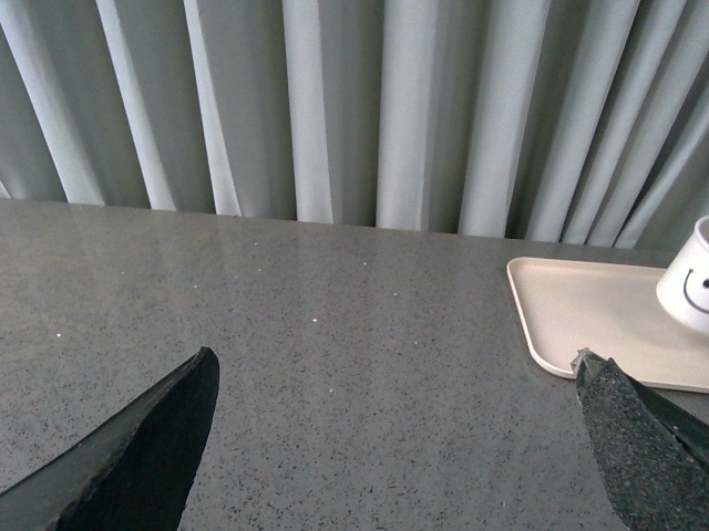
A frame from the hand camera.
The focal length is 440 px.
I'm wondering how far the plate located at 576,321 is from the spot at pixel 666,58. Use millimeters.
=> Roughly 323 mm.
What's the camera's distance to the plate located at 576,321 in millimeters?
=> It's roughly 501 mm from the lens.
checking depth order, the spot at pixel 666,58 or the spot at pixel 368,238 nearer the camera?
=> The spot at pixel 666,58 is closer.
